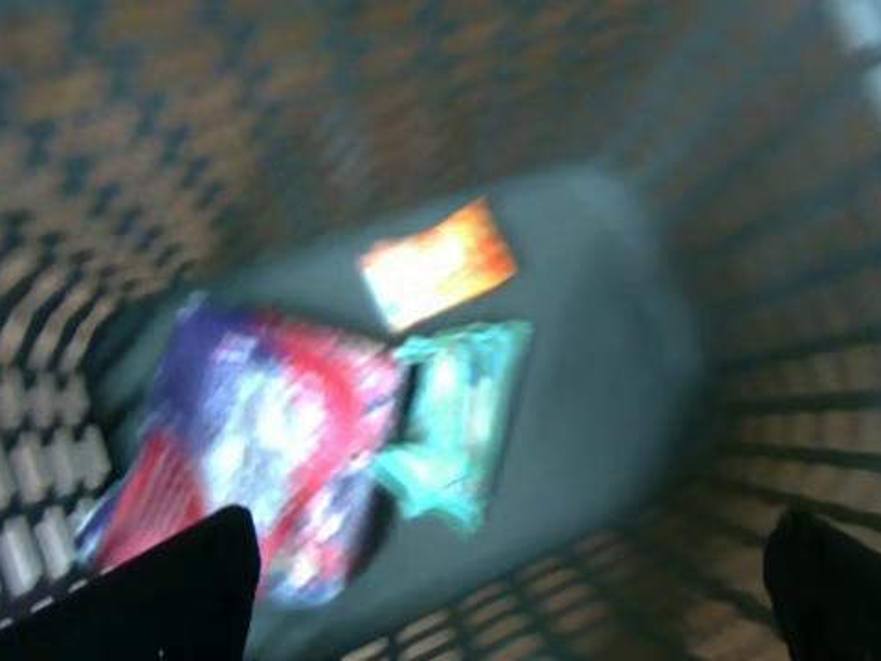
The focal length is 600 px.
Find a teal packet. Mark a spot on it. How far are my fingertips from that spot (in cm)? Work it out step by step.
Where the fingertips would meet: at (504, 542), depth ~ 9.5 cm
Teal packet: at (435, 467), depth ~ 36.0 cm
Ahead = object depth - fingertip depth = 36.0 - 9.5 = 26.5 cm
Right of the fingertips ~ -4.4 cm
Down from the fingertips ~ 4.8 cm
Distance = sqrt(ahead**2 + right**2 + down**2) = sqrt(26.5**2 + (-4.4)**2 + 4.8**2) = 27.3 cm
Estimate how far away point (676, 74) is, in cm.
32.2
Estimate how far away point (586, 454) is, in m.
0.387
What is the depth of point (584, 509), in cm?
37.9
